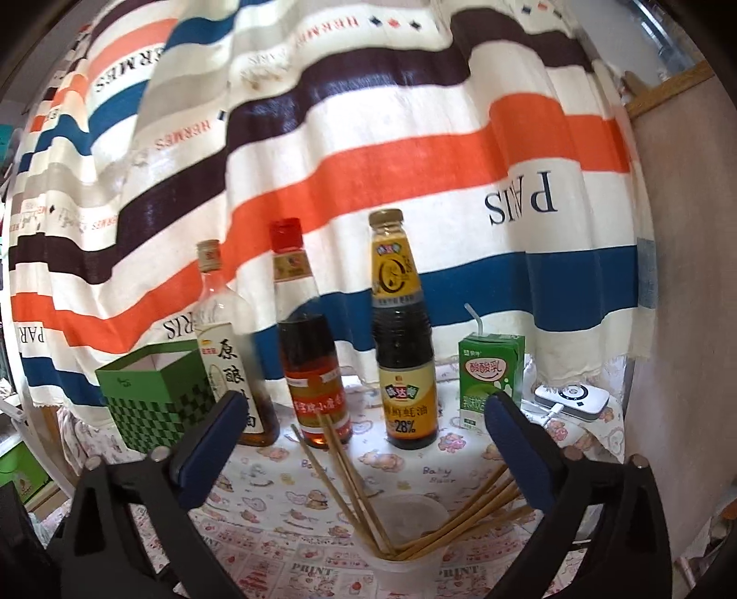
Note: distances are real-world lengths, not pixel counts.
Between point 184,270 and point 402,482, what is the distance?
0.39 m

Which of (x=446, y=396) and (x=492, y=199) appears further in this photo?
(x=446, y=396)

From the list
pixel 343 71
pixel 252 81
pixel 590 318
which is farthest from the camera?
pixel 252 81

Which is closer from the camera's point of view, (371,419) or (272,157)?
(272,157)

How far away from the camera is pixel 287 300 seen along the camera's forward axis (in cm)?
28.3

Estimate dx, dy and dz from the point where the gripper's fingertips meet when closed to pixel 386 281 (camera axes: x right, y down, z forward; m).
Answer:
(0.017, -0.063, 0.120)

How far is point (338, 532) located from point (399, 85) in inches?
21.38

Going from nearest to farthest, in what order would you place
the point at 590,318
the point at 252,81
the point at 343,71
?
the point at 590,318 < the point at 343,71 < the point at 252,81

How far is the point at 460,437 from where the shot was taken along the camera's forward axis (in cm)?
27.9

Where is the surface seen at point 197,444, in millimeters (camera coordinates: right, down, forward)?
(-51, 40, 67)

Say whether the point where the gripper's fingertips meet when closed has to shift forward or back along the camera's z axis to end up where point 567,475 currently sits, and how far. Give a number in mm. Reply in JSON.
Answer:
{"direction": "back", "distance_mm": 76}

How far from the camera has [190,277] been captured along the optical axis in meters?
0.35

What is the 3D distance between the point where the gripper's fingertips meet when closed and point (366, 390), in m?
0.26

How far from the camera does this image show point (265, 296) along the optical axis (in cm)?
30.1

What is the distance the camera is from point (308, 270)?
0.923ft

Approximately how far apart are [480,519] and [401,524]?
117mm

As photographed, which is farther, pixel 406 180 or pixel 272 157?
pixel 272 157

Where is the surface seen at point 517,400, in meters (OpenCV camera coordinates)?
(0.157, 0.093, 0.254)

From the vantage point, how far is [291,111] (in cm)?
26.5

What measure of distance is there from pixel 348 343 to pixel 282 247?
0.13 m

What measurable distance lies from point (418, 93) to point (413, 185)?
11.2cm

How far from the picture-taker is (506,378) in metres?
0.25

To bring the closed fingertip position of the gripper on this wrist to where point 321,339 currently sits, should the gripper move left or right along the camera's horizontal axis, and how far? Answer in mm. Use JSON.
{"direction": "left", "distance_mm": 47}

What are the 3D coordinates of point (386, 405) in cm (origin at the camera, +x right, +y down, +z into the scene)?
(2.0, 9.7, 27.7)

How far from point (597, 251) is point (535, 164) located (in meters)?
0.09

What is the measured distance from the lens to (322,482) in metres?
0.27

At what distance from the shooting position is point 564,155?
160 millimetres
